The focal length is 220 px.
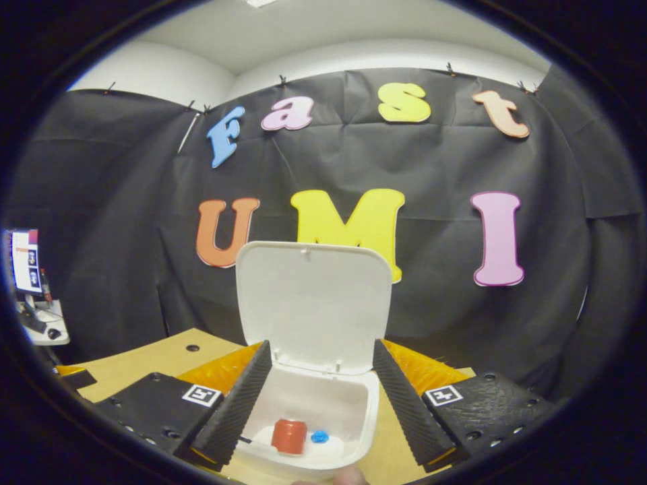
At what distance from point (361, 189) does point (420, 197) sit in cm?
16.9

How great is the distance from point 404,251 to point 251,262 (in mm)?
431

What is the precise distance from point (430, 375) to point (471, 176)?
62.9cm

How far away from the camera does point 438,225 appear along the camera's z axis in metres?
0.522

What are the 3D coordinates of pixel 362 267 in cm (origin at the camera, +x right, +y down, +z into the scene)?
(4.0, 2.9, 21.5)

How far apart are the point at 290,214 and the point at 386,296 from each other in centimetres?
51.5

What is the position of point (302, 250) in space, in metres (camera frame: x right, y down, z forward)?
(-0.022, 0.009, 0.228)

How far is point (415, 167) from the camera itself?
55.7 cm

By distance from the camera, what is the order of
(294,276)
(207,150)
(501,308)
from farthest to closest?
1. (207,150)
2. (501,308)
3. (294,276)

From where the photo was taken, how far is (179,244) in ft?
2.682

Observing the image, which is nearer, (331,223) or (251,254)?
(251,254)

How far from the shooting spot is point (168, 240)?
82.6 cm

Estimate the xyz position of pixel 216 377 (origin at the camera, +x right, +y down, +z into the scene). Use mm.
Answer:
(-57, 80, 82)

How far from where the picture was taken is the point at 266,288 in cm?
24.6

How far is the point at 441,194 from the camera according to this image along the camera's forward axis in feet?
1.722

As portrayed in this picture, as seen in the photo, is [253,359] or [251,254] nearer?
[253,359]

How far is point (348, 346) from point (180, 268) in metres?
0.890

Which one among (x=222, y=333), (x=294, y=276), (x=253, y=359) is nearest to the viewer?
(x=253, y=359)

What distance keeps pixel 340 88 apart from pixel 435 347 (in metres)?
1.098

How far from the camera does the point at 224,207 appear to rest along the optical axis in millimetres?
764

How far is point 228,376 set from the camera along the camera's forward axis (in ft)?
0.284

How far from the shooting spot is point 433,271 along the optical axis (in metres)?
0.517
